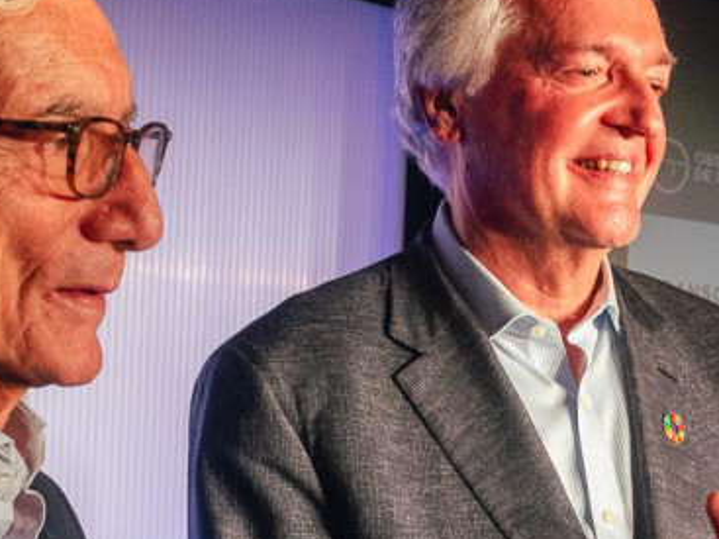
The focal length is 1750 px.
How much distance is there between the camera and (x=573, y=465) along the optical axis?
1768 millimetres

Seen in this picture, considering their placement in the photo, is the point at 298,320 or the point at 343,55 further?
the point at 343,55

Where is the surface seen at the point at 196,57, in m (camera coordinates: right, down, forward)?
(-0.37, -0.48, 3.99)

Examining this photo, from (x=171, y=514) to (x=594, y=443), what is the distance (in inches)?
88.2

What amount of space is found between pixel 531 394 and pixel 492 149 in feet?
0.88

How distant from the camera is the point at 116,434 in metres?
3.79

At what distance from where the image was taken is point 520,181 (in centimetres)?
184

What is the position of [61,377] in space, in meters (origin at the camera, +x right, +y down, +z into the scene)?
(-0.21, 0.08, 1.26)

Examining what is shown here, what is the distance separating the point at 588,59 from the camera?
1867 mm

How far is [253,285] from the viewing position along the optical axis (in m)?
4.12

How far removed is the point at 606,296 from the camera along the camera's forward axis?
6.16ft

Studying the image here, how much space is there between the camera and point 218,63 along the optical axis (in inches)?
159

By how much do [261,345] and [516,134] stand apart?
0.37 meters

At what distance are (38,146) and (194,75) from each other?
9.10 feet

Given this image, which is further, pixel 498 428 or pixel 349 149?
pixel 349 149

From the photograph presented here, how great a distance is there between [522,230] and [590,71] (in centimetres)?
19

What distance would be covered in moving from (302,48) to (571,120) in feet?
8.01

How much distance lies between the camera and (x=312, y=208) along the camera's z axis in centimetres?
425

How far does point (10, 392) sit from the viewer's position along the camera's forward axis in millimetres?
1281

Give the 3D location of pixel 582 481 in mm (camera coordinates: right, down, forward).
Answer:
(226, 213, 1757)
